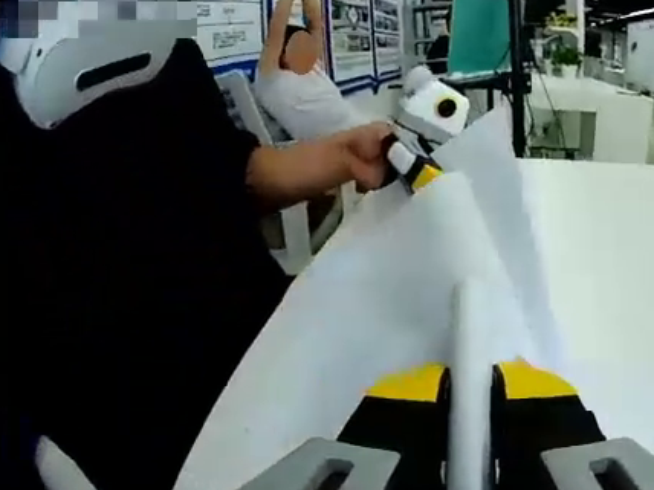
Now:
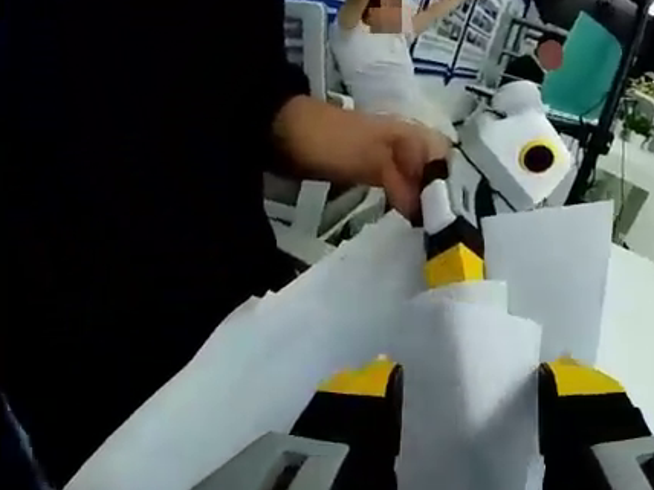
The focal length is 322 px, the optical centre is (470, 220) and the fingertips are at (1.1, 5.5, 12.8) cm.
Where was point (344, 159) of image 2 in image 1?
[311, 176]
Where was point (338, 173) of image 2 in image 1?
[311, 189]
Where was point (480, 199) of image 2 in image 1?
[422, 146]
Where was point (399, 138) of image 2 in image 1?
[352, 139]
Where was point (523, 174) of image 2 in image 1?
[441, 121]
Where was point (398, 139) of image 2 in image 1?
[351, 140]
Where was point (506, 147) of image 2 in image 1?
[424, 110]
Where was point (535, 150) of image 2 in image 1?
[442, 104]
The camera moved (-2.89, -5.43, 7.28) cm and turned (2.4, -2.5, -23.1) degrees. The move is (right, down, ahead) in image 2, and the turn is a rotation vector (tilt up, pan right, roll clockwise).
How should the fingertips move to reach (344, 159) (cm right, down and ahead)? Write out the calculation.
Match in image 1: (311, 176)
Lens distortion: too large to triangulate
Depth ~ 29.3 cm
Right of the camera ~ -12.3 cm
Down from the camera ~ -5.9 cm
From the fingertips = (right, down, depth) - fingertips = (-12.3, -5.9, 29.3) - (1.1, 5.5, 12.8) = (-13.4, -11.4, 16.5) cm
Between the fingers? no
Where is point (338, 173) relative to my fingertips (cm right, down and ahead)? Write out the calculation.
Match in image 1: (311, 189)
Lens distortion: too large to triangulate
Depth ~ 30.1 cm
Right of the camera ~ -13.2 cm
Down from the camera ~ -4.7 cm
From the fingertips = (right, down, depth) - fingertips = (-13.2, -4.7, 30.1) - (1.1, 5.5, 12.8) = (-14.3, -10.2, 17.3) cm
Between the fingers? no
